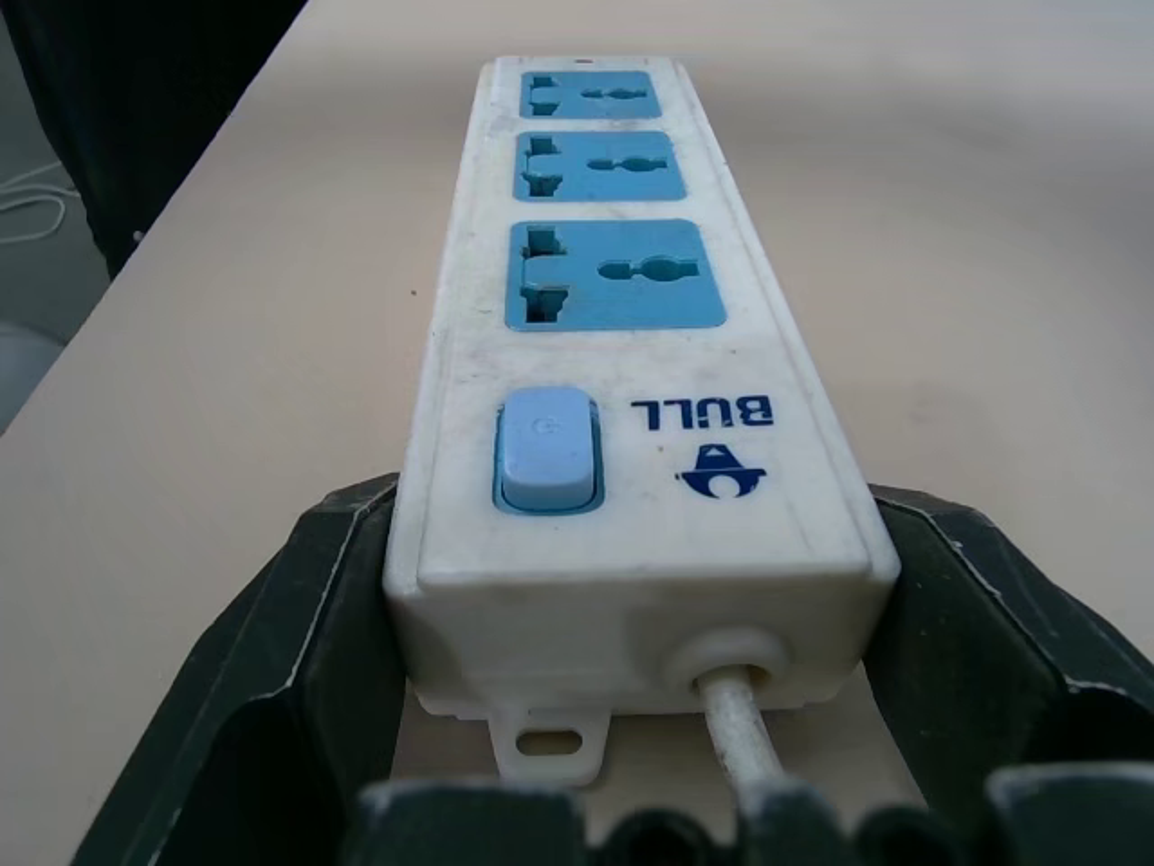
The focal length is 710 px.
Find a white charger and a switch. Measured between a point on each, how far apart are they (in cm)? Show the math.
White charger: at (639, 527), depth ≈ 7.4 cm
Switch: at (547, 459), depth ≈ 7.7 cm
Difference in the image plane ≈ 1.2 cm
Depth difference = 7.7 − 7.4 = 0.3 cm
Total distance = √(difference in the image plane² + depth difference²) = √(1.2² + 0.3²) = 1.2 cm
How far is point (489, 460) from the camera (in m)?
0.081
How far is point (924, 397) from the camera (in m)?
0.141
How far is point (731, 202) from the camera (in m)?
0.126
